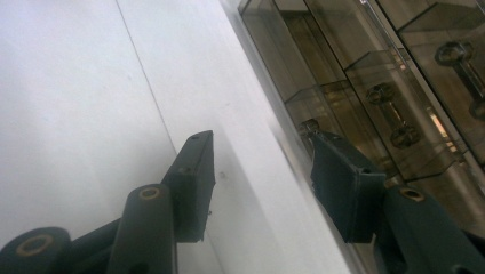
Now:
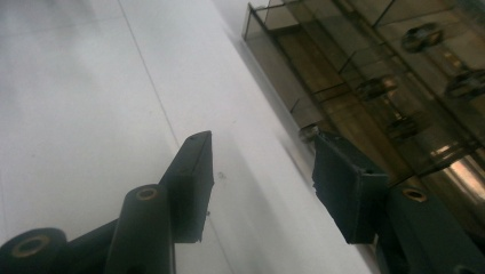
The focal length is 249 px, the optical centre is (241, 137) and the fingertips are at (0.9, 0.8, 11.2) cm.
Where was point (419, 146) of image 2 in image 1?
[419, 154]
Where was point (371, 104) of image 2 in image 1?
[380, 108]
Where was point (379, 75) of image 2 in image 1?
[390, 80]
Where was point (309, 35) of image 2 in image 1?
[317, 24]
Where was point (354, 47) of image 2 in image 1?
[366, 46]
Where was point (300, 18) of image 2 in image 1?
[311, 4]
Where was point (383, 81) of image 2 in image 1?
[394, 87]
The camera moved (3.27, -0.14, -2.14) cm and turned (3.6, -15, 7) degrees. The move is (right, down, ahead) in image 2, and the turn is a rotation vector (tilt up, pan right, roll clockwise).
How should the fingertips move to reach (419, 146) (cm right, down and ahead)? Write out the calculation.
Match in image 1: (419, 154)
Lens distortion: small
Corrected for the turn = (419, 154) rotated by (-3.6, 15, -7) degrees = (547, 144)
Shift in x = 547 - 419 = 128 px
Pixels from centre = 547 - 241 = 306 px
Depth = (focal length * move right - pixels from centre * move ahead) / shift = (249 * 3.27 - 306 * (-2.14)) / 128 = (814.23 - (-654.84)) / 128 = 1469.07 / 128 = 11.5 cm
Right of the camera = (x - centre x) * depth / focal length = (419 - 241) * 11.5 / 249 = 8.2 cm
Down from the camera = (y - centre y) * depth / focal length = (146 - 137) * 11.5 / 249 = 0.4 cm
Offset = (right, down, depth) - fingertips = (8.2, 0.4, 11.5) - (0.9, 0.8, 11.2) = (7.3, -0.4, 0.3) cm
If I closed now, would that point be between the fingertips? no
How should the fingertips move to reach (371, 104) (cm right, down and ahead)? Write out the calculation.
Match in image 1: (380, 108)
Lens distortion: small
Corrected for the turn = (380, 108) rotated by (-3.6, 15, -7) degrees = (476, 95)
Shift in x = 476 - 371 = 105 px
Pixels from centre = 476 - 241 = 235 px
Depth = (focal length * move right - pixels from centre * move ahead) / shift = (249 * 3.27 - 235 * (-2.14)) / 105 = (814.23 - (-502.9)) / 105 = 1317.13 / 105 = 12.5 cm
Right of the camera = (x - centre x) * depth / focal length = (371 - 241) * 12.5 / 249 = 6.5 cm
Down from the camera = (y - centre y) * depth / focal length = (104 - 137) * 12.5 / 249 = -1.7 cm
Offset = (right, down, depth) - fingertips = (6.5, -1.7, 12.5) - (0.9, 0.8, 11.2) = (5.6, -2.5, 1.3) cm
If I closed now, would that point be between the fingertips? no
